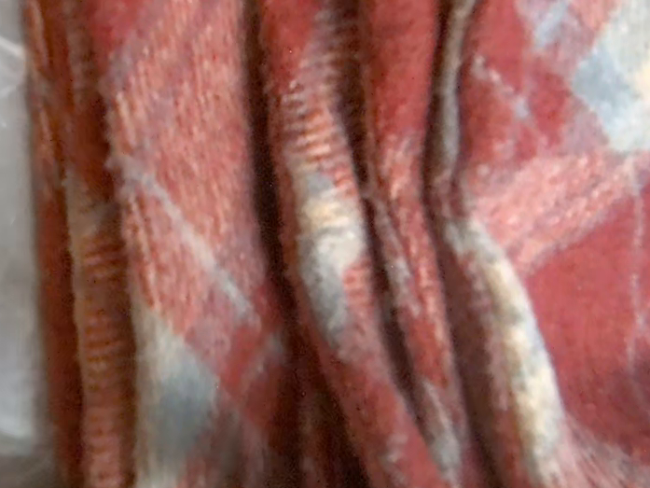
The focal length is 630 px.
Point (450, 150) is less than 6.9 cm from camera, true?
No
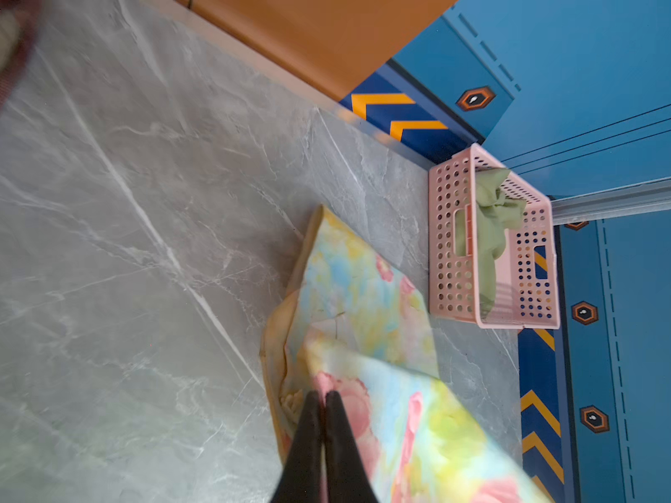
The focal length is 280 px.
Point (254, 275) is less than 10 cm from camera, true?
No
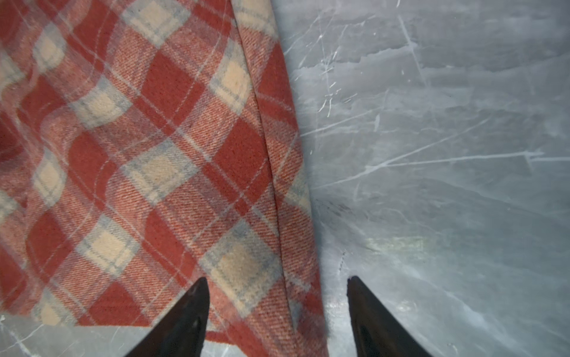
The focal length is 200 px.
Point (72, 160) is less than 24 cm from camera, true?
Yes
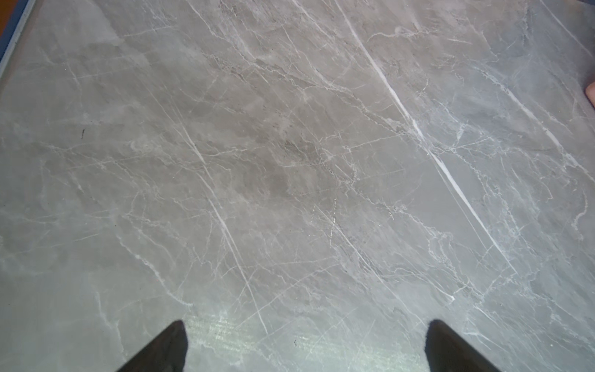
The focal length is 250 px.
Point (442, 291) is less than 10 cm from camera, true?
No
